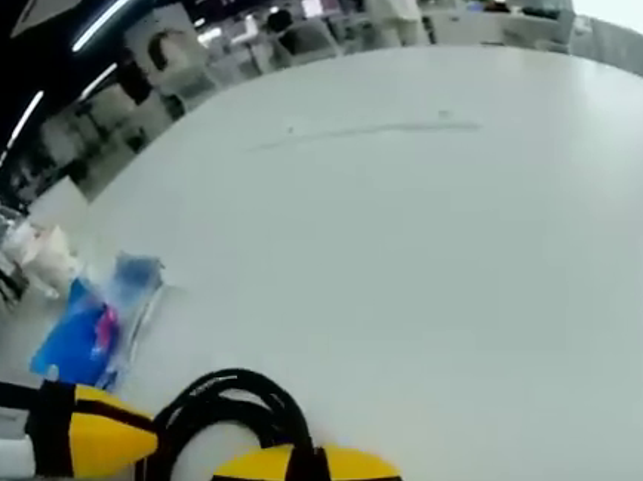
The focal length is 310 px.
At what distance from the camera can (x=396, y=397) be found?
124 millimetres

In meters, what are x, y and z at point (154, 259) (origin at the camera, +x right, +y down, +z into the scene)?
(-0.126, 0.011, 0.214)

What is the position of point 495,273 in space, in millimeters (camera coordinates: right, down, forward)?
(98, 14, 157)

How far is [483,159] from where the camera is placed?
241mm

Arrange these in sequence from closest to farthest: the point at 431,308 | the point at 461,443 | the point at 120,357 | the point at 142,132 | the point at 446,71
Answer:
the point at 461,443 < the point at 431,308 < the point at 120,357 < the point at 446,71 < the point at 142,132

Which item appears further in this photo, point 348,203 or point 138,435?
point 348,203

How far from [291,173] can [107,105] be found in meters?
4.76

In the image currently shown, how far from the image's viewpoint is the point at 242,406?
13.6 cm

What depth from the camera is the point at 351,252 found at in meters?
0.20

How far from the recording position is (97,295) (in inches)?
7.97

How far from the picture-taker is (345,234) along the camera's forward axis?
0.705 ft

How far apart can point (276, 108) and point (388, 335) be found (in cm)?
48.0

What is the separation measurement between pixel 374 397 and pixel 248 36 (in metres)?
3.73

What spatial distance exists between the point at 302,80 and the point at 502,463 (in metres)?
0.74

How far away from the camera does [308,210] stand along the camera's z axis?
0.25 metres

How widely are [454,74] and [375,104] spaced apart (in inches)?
7.38

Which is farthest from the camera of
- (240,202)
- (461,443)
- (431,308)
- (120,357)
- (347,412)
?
(240,202)

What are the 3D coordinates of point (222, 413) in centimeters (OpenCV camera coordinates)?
(-5.0, 8.8, 13.7)

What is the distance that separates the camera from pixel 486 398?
4.34 inches

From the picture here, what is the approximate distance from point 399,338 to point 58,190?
2.08 meters

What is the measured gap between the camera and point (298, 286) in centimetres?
19.2

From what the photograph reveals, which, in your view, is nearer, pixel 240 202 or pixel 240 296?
pixel 240 296

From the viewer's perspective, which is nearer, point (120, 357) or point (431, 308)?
point (431, 308)
